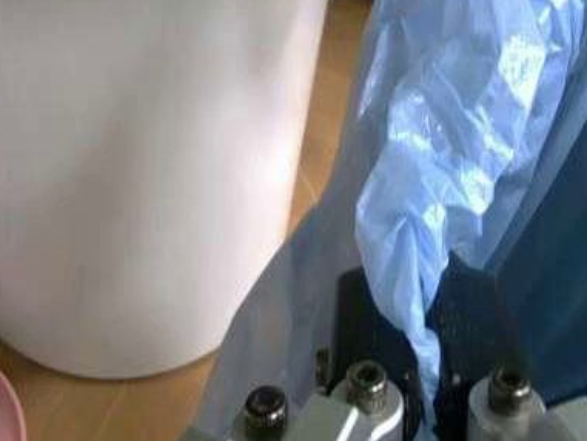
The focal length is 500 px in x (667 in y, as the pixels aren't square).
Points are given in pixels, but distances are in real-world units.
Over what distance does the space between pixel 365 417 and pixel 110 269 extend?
1.194 ft

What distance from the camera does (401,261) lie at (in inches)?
3.92

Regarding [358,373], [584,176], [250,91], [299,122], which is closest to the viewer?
[358,373]

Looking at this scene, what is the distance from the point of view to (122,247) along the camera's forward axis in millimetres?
403

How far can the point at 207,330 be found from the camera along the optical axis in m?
0.49

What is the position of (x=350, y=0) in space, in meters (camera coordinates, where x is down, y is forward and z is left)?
(-0.328, 1.002, -0.117)

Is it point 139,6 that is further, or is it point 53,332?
point 53,332

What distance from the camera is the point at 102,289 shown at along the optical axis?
1.400 ft

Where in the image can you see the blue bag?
(541,116)

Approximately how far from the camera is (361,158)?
125mm

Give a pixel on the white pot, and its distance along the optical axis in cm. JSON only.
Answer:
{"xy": [110, 116], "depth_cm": 33.8}

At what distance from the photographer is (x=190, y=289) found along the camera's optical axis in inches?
17.70

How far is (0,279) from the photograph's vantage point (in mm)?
437

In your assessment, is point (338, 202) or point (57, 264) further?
point (57, 264)

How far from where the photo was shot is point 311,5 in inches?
14.91

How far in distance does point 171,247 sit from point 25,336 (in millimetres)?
166

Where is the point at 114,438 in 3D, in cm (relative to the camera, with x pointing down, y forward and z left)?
(14.5, 46.0, 15.6)

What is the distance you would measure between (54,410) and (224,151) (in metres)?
0.25

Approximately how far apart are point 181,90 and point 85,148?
0.07m
